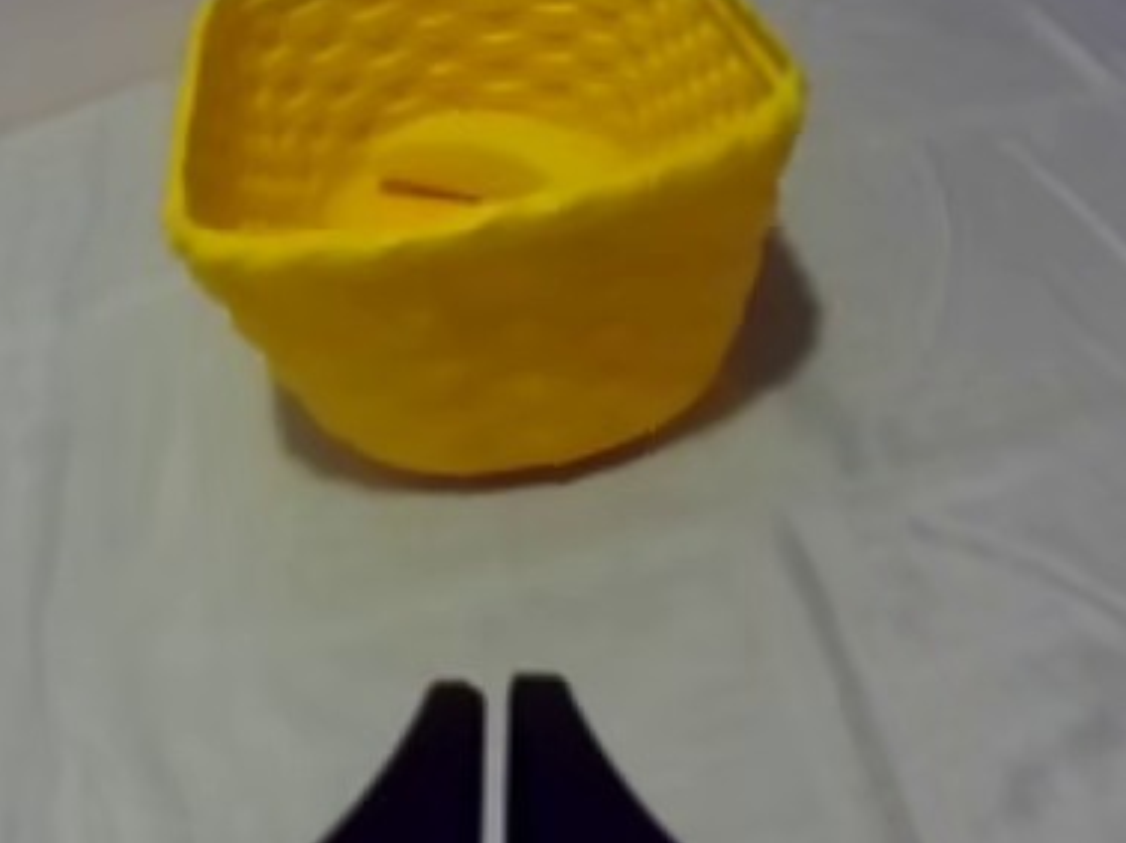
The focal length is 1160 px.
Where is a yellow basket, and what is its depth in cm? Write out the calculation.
Position in the image: (504, 317)
Edges: (168, 211), (773, 211)
Apparent size = 773 − 168 = 605 px
Actual size ≈ 16.3 cm
Distance from the camera = focal length × actual size ÷ apparent size = 1160 × 16.3 ÷ 605 = 31.3 cm
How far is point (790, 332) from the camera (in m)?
0.385
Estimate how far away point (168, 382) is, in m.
0.410
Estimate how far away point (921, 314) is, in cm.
38.4
